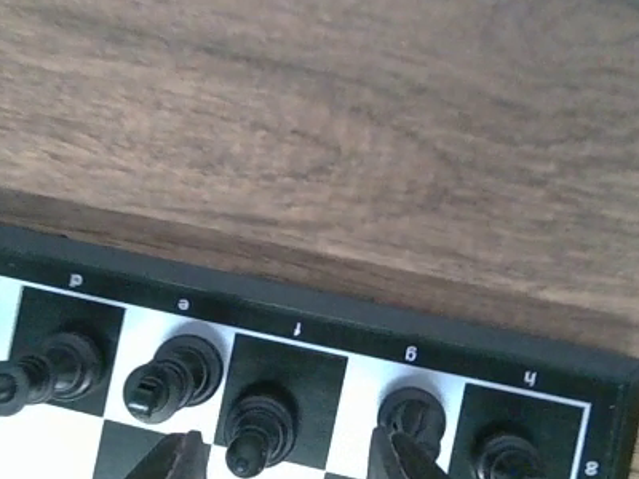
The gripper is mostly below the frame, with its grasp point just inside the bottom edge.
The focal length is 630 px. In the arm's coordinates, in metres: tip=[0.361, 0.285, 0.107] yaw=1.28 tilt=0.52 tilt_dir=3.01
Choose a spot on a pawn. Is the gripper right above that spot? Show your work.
Pawn: pixel (262, 428)
Spot straight below the gripper: (309, 392)
Error right in the picture ≈ -0.012 m
Error up in the picture ≈ -0.007 m
Picture right, in the arm's axes = (cos(yaw), sin(yaw)) = (cos(1.28), sin(1.28)) = (0.287, 0.958)
Picture up, in the arm's axes = (-sin(yaw), cos(yaw)) = (-0.958, 0.287)
Move = error right * picture right + error up * picture up = -0.012 * (0.287, 0.958) + (-0.007) * (-0.958, 0.287) = (0.003, -0.014) m
New position = tip + move = (0.361, 0.285) + (0.003, -0.014) = (0.364, 0.271) m
Length of the move = sqrt(0.003^2 + (-0.014)^2) = 0.014 m
Lined up (within 0.02 m)? 0.014 < 0.02, so yes
